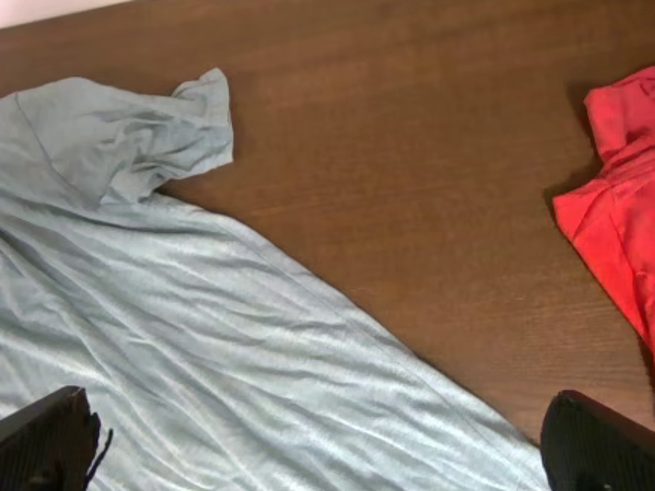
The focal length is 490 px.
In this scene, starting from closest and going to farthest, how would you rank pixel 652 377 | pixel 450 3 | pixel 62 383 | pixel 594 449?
1. pixel 594 449
2. pixel 652 377
3. pixel 62 383
4. pixel 450 3

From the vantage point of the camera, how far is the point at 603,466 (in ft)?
0.257

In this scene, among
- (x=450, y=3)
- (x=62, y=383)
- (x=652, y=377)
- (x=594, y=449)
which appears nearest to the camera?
(x=594, y=449)

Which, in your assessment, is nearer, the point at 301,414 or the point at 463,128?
the point at 301,414

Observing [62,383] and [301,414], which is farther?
[62,383]

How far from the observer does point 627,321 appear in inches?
14.27

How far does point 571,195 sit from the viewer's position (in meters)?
0.374

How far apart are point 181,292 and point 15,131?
0.743 ft

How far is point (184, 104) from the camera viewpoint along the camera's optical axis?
1.408 feet

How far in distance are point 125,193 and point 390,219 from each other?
232 mm

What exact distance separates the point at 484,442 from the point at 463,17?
1.161 feet

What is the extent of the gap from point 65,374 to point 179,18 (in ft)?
1.128

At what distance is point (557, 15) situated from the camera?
16.63 inches

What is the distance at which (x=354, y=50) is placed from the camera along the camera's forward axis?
438 mm

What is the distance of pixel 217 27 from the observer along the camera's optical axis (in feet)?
1.512

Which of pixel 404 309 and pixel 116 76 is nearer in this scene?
pixel 404 309

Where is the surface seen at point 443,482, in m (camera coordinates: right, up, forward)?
(0.083, -0.170, 0.353)

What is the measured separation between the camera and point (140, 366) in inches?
15.71

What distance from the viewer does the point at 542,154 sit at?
0.397 m

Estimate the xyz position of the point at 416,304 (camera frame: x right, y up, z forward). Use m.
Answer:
(0.069, -0.046, 0.383)

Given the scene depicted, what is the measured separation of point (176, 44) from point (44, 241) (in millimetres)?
221

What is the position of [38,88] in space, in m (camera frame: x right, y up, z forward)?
(-0.273, 0.149, 0.450)
